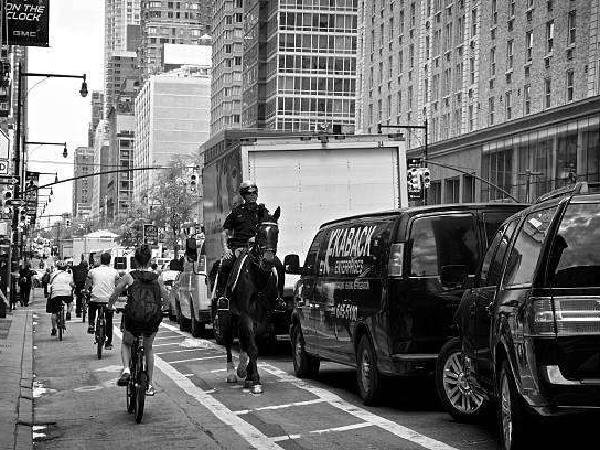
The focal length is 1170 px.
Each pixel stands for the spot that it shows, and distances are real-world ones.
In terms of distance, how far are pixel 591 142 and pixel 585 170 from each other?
219cm

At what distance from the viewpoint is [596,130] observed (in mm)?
56477

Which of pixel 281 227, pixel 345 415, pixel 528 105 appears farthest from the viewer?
pixel 528 105

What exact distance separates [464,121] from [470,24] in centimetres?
621

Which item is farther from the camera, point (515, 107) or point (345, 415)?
point (515, 107)

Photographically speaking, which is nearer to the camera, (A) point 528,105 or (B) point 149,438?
(B) point 149,438

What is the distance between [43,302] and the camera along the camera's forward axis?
5880 centimetres

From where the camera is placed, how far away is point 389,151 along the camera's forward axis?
794 inches

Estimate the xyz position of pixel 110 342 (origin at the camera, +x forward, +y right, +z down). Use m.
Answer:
(21.91, -3.54, 2.20)

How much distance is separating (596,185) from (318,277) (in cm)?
707

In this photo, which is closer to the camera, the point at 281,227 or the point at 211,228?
the point at 281,227

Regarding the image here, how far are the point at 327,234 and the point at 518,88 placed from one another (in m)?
52.3

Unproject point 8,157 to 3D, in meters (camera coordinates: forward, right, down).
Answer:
(24.25, -6.05, -1.41)

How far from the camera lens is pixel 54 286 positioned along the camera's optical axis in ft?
89.3

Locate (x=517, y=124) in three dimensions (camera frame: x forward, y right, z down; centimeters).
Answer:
(6520, 1209, -560)

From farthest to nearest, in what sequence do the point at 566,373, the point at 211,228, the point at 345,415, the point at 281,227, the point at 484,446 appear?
the point at 211,228
the point at 281,227
the point at 345,415
the point at 484,446
the point at 566,373

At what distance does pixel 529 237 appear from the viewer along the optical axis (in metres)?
8.78

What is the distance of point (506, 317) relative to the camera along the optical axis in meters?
8.71

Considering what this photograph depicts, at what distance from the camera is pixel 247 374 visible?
1524 centimetres

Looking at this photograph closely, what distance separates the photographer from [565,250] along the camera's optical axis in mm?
8052

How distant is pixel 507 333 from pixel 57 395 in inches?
319

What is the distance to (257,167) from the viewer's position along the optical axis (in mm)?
19899

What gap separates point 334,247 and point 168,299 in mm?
2785
